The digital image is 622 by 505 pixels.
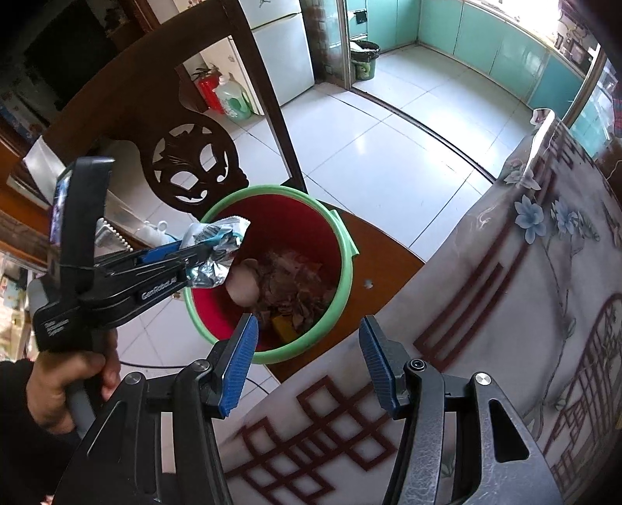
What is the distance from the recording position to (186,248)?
7.75 inches

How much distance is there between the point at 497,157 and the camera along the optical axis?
3.324 ft

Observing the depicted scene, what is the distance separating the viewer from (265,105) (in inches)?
14.07

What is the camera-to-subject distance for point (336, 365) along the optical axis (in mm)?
189

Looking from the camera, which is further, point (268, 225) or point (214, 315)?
point (268, 225)

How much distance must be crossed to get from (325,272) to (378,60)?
6.753ft

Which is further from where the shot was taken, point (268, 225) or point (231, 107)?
point (231, 107)

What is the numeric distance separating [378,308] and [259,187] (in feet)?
1.148

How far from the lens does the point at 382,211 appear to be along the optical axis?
1018mm

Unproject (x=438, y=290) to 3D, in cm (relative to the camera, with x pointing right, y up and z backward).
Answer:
(11.7, -3.2, -18.7)

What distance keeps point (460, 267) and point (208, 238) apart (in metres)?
0.245

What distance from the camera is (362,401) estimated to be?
0.544ft

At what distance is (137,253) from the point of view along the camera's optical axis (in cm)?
18.7

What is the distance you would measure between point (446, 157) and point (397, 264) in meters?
0.951

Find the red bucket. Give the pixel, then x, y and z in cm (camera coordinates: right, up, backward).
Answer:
(272, 271), at (-6.3, -3.1, -43.7)

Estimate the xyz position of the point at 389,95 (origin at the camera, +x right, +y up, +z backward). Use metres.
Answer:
(0.555, 1.073, -1.276)

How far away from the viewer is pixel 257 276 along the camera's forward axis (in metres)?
0.445

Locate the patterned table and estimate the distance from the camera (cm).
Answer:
(505, 311), 16.5 cm

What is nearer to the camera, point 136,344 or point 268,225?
point 268,225
